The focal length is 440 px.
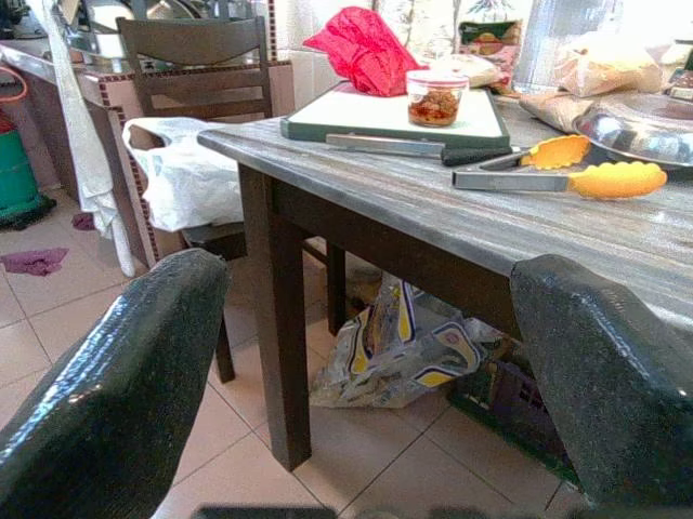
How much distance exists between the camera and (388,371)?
951 millimetres

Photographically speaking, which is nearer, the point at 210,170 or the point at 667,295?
the point at 667,295

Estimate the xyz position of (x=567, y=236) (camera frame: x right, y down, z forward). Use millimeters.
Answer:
(171, -12, 348)

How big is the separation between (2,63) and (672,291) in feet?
7.362

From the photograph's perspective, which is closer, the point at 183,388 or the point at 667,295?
the point at 183,388

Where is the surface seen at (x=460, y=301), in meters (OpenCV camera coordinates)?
(0.104, 0.046, 0.416)

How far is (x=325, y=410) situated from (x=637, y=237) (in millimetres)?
842

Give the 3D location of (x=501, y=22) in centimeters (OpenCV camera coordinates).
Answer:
(27.8, -42.3, 81.1)

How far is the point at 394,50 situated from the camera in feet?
2.450

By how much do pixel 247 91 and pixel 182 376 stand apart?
1.297 metres

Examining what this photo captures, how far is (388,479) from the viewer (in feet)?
2.955

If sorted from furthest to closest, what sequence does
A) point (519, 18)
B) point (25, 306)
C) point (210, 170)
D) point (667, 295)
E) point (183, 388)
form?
point (25, 306) → point (210, 170) → point (519, 18) → point (667, 295) → point (183, 388)

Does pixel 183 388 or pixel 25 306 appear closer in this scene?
pixel 183 388

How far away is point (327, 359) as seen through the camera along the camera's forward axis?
1166mm

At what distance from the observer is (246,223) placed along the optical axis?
65.5 cm

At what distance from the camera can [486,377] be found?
3.256ft

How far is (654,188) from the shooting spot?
1.330ft

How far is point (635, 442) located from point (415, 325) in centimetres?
85.2

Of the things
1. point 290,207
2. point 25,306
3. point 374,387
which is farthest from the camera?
point 25,306

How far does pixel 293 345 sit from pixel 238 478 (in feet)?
1.155

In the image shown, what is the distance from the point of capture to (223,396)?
105.8cm

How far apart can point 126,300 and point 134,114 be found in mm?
1248

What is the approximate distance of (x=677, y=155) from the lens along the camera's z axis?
0.447m
